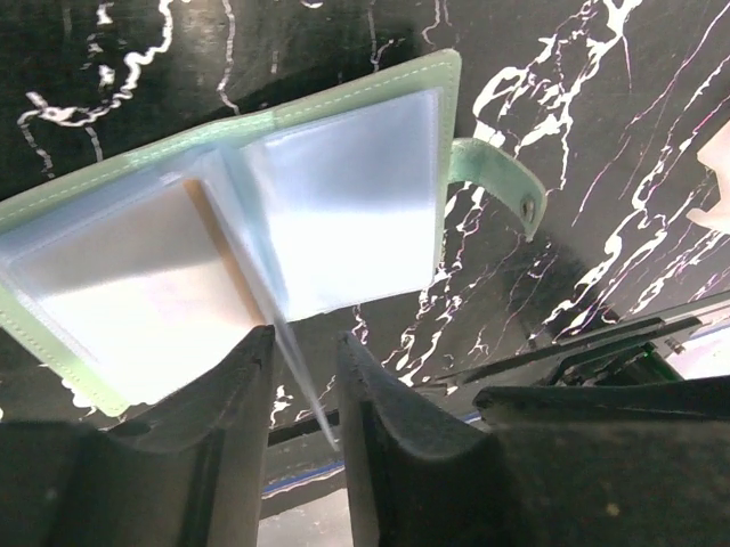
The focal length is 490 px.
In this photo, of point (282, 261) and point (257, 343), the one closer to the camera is point (257, 343).
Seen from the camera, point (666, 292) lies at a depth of 43.8 cm.
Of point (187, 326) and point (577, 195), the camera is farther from point (577, 195).
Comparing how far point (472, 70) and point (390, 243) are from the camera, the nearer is point (472, 70).
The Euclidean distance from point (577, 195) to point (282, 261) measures 16.3 cm.
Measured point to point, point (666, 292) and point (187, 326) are 40.8 cm apart.
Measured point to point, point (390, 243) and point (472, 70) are 6.8 cm apart.
